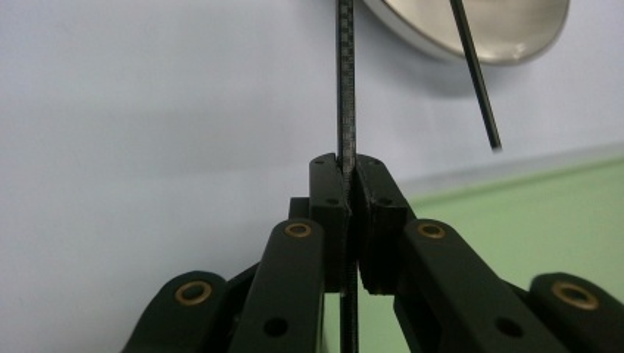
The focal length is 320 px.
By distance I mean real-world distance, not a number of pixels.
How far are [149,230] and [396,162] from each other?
0.129 meters

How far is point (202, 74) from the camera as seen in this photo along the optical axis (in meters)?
0.156

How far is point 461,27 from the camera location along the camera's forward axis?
0.169 m

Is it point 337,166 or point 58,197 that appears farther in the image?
point 58,197

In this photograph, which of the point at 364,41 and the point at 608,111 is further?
the point at 608,111

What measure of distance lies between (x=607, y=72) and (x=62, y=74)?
0.379m

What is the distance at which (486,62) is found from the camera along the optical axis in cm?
20.4

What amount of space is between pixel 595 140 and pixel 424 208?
0.171m

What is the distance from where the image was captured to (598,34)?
10.75 inches

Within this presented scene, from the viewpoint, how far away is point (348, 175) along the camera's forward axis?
0.094 m

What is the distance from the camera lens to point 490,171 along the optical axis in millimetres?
202

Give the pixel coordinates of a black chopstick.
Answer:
[346,88]

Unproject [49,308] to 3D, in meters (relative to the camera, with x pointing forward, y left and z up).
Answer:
(0.118, 0.098, -0.049)

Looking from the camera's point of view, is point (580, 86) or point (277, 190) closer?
point (277, 190)

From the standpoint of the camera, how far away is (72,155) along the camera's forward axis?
0.131 metres

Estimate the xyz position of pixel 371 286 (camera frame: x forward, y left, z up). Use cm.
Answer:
(8.3, -1.5, -2.8)

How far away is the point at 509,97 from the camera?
0.222 m

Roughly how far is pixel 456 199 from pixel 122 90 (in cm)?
18.4
